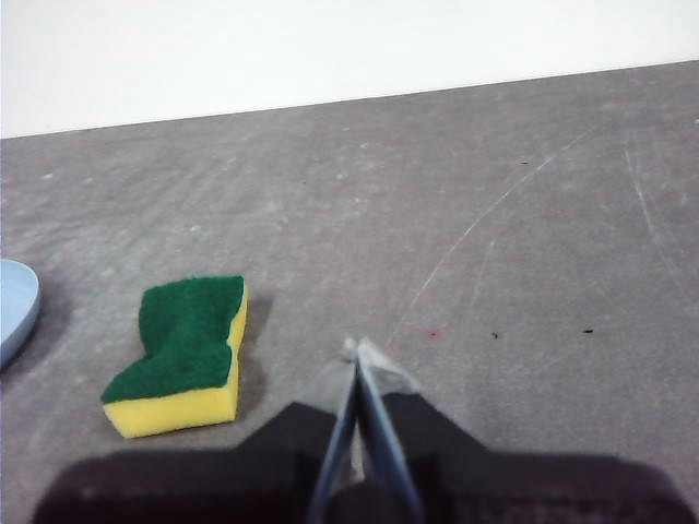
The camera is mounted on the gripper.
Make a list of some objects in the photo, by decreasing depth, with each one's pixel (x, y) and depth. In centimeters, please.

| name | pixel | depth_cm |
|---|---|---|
| light blue plate | [20, 293] | 38.9 |
| green and yellow sponge | [191, 330] | 29.4 |

